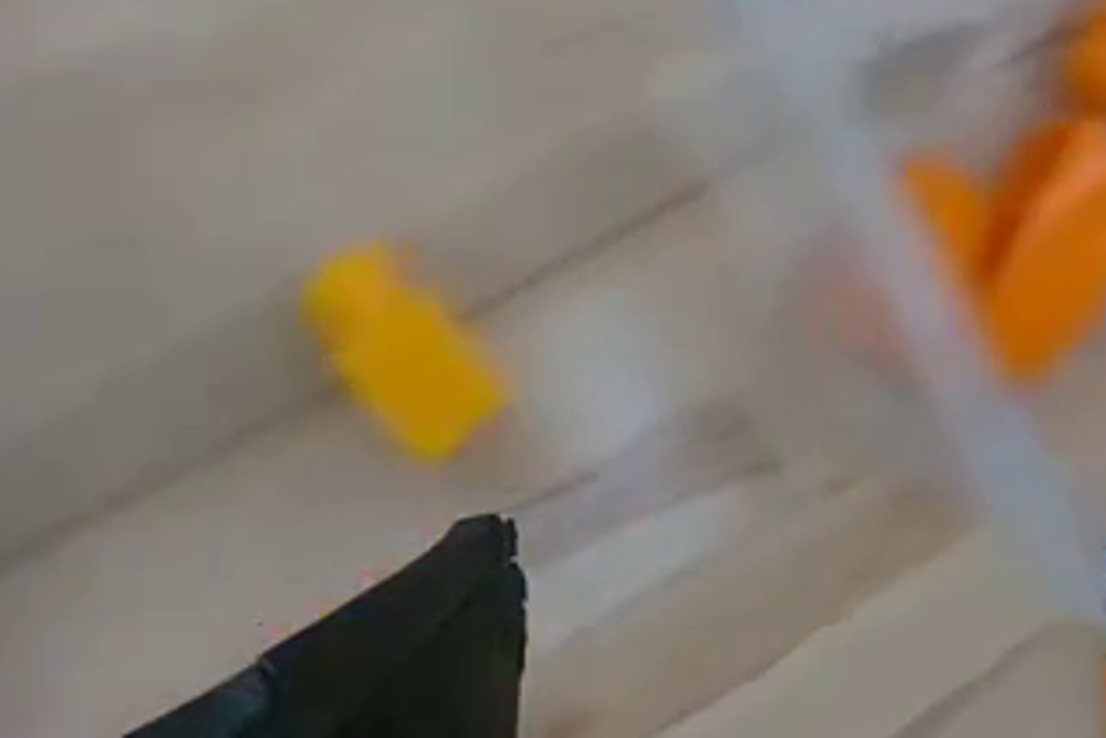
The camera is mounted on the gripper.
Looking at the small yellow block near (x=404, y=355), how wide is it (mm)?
Best guess: 32mm.
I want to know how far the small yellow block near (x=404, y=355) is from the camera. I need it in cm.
Estimated at 29.8cm.
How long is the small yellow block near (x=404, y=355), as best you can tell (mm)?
It measures roughly 61mm.
